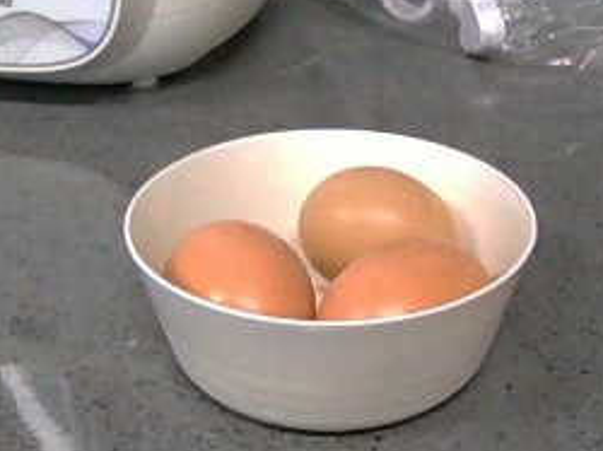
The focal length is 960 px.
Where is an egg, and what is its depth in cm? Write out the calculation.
Location: (232, 264)
Edge pixels: (179, 242), (315, 292)
Size in pixels = sqrt((315 - 179)**2 + (292 - 242)**2) = 145 px
True size ~ 4.2 cm
Distance from the camera = focal length * true size / size in pixels = 960 * 4.2 / 145 = 27.8 cm
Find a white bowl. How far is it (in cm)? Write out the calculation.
Location: (307, 377)
Edge pixels: (143, 279), (517, 279)
Size in pixels = 517 - 143 = 374 px
True size ~ 9.7 cm
Distance from the camera = focal length * true size / size in pixels = 960 * 9.7 / 374 = 24.9 cm
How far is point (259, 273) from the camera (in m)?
0.266
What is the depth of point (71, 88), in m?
0.497
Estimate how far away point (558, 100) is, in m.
0.504
